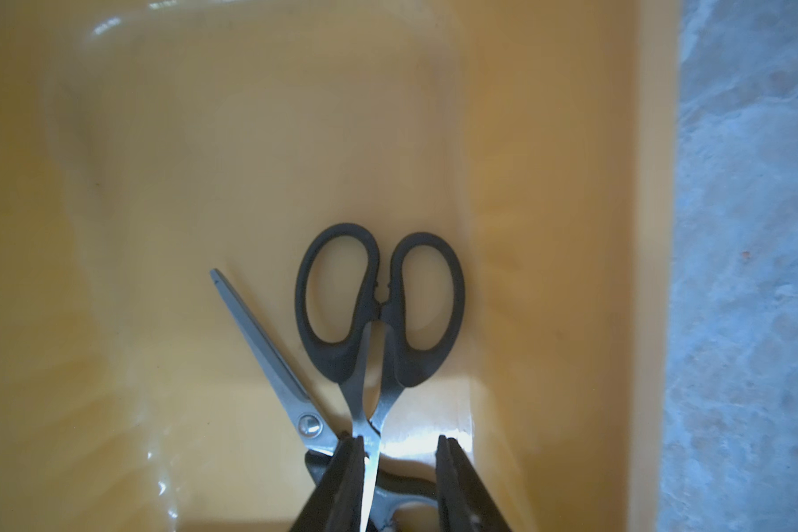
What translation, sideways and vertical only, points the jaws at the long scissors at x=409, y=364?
Right: 0.2 centimetres; up: 1.3 centimetres
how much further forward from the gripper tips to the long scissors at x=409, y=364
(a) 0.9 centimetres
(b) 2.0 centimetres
b
